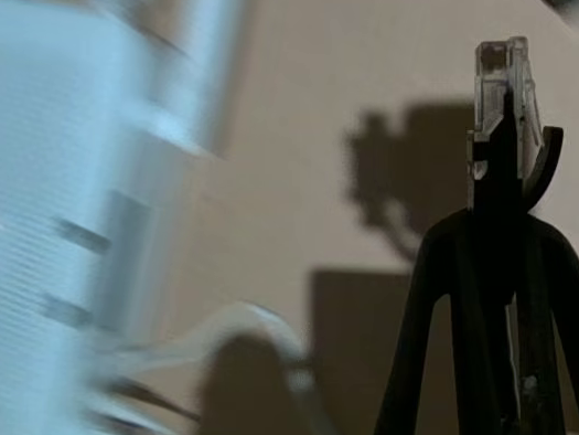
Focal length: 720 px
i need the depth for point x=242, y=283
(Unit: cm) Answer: 28.0 cm
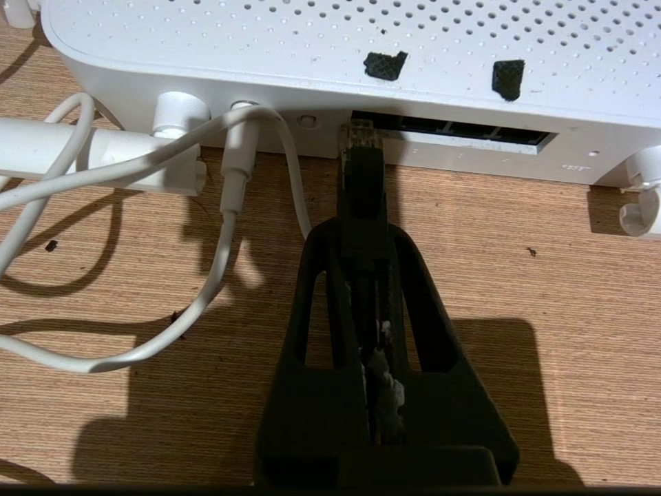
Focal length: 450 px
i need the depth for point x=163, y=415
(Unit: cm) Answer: 11.3 cm
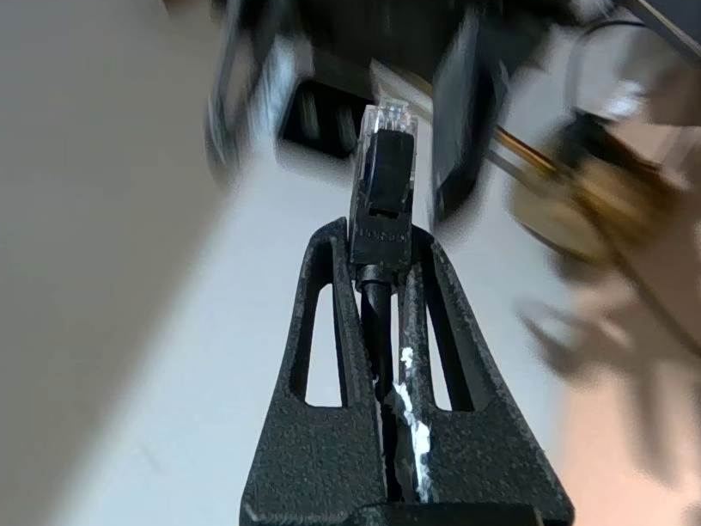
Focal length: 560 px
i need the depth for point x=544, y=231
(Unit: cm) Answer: 56.9 cm
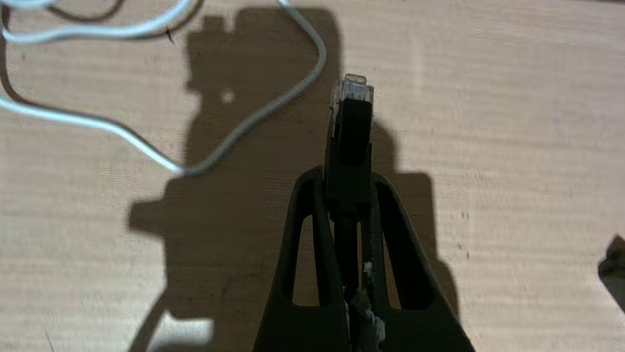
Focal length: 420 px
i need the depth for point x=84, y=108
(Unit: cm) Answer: 17.3 cm
